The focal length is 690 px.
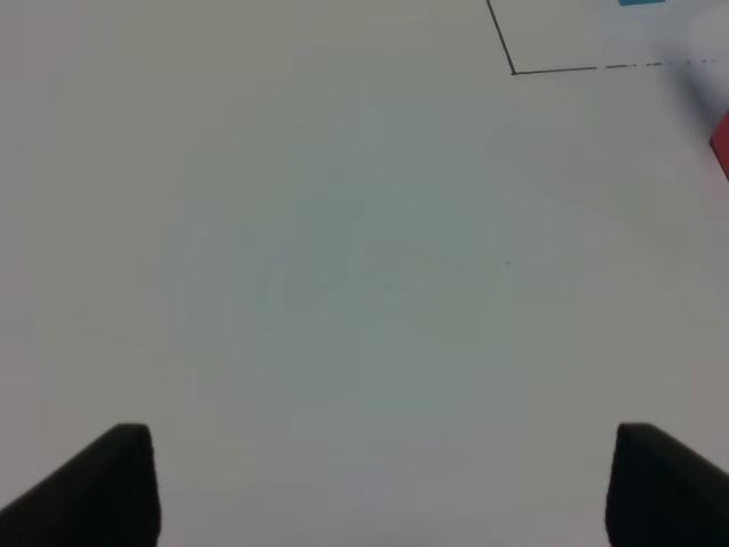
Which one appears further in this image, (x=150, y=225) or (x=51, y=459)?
(x=150, y=225)

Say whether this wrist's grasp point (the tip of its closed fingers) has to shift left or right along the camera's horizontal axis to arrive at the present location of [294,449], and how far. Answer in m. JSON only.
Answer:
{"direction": "left", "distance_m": 0.040}

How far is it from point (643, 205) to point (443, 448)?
0.686ft

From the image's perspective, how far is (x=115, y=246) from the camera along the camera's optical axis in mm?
399

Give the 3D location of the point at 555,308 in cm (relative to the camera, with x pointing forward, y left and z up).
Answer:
(38.5, -10.3, -1.7)

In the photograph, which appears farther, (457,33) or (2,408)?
(457,33)

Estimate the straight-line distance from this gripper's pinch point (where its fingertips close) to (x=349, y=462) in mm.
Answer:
213

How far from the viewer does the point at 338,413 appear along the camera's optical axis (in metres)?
0.343

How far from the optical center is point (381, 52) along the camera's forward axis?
1.689 feet

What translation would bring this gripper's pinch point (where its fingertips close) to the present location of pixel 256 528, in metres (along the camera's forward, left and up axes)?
(0.185, 0.054, -0.081)

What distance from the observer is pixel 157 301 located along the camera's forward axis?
0.378 m

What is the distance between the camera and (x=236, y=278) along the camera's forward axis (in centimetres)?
38.9

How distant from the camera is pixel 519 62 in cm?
51.5

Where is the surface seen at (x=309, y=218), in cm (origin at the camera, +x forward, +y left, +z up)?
(41.8, 3.7, 3.6)

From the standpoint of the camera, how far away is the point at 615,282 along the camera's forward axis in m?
0.397

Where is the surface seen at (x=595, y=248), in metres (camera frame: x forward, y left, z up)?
(0.411, -0.133, 0.017)

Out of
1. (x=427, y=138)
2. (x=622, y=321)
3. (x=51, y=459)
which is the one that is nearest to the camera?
(x=51, y=459)

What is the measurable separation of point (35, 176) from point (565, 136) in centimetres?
34.1

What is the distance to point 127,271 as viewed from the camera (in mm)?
389

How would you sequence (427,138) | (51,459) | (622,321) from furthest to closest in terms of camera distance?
(427,138)
(622,321)
(51,459)

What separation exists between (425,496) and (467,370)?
7.0 cm

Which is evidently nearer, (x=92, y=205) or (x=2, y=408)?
(x=2, y=408)

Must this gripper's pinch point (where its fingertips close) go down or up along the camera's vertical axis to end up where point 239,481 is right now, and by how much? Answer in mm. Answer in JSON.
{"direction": "down", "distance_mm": 64}

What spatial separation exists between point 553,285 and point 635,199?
9.1 centimetres

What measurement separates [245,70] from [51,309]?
0.223m

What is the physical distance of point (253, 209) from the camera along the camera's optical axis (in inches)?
16.55

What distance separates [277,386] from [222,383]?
28mm
